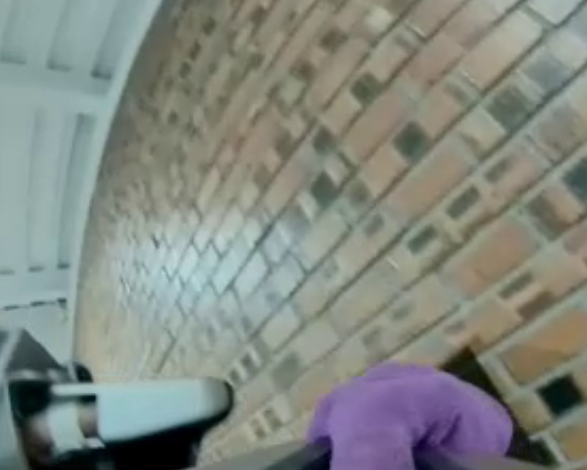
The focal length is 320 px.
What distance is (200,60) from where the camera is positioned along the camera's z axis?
2.655 feet

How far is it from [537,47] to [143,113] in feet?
3.716

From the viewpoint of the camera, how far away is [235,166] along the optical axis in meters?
0.677

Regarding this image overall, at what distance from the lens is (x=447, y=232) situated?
36.1 cm

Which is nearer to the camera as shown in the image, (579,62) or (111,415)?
(111,415)

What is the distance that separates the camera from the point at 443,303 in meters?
0.363

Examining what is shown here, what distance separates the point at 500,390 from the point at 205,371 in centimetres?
70.6

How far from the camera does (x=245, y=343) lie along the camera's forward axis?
2.158 feet

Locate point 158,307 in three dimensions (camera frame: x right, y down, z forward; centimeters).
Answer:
(-42.7, 21.4, 98.3)

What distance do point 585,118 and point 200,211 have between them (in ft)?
2.443

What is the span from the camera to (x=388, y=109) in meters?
0.427

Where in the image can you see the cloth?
(398, 451)

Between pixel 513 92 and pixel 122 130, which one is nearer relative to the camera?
pixel 513 92

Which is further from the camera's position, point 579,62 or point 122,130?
point 122,130

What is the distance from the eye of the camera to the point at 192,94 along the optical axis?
0.829m

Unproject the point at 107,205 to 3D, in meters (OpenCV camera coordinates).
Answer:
(-0.814, -0.143, 1.377)

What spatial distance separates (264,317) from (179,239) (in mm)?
376

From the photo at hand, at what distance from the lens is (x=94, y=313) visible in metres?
1.664
